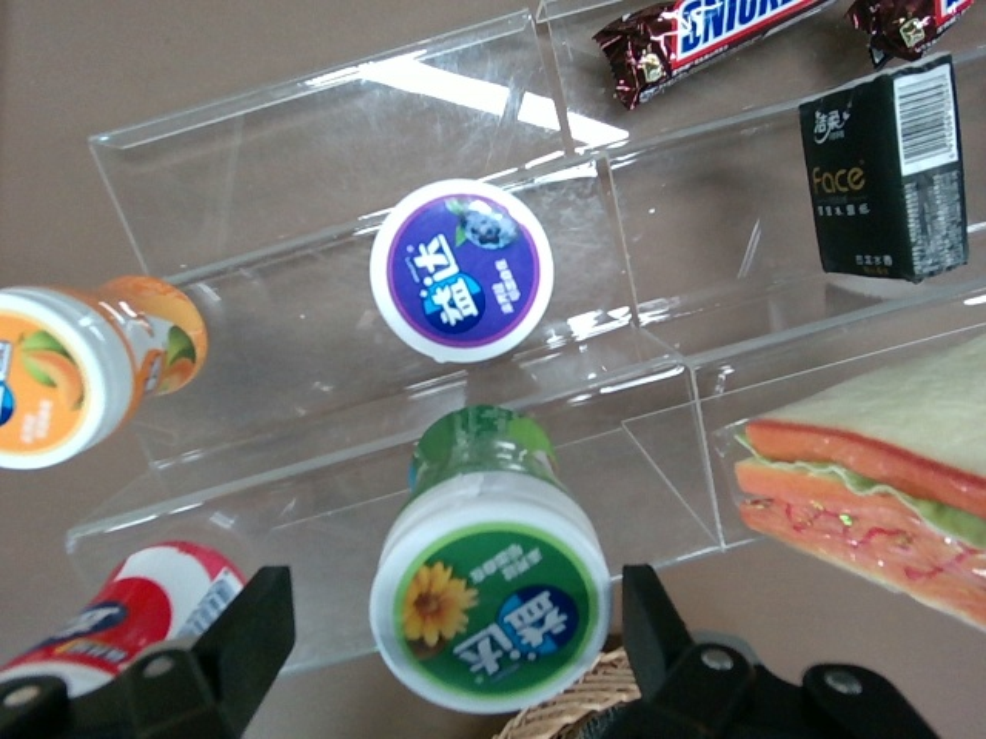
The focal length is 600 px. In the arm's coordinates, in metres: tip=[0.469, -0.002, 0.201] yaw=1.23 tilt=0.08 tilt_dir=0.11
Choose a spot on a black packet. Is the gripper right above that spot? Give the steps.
Black packet: pixel (882, 142)
Where the gripper would land: (462, 574)
Offset right in the image ≈ 0.148 m
Offset up in the image ≈ 0.117 m
Image right, in the arm's axes = (cos(yaw), sin(yaw)) = (cos(1.23), sin(1.23)) = (0.334, 0.942)
Image up, in the arm's axes = (-sin(yaw), cos(yaw)) = (-0.942, 0.334)
Move = offset right × image right + offset up × image up = 0.148 × (0.334, 0.942) + 0.117 × (-0.942, 0.334) = (-0.061, 0.178) m
New position = tip + move = (0.469, -0.002) + (-0.061, 0.178) = (0.408, 0.176) m
Length of the move = √((-0.061)² + 0.178²) = 0.188 m
Lined up (within 0.02 m)? 0.188 ≥ 0.02, so no
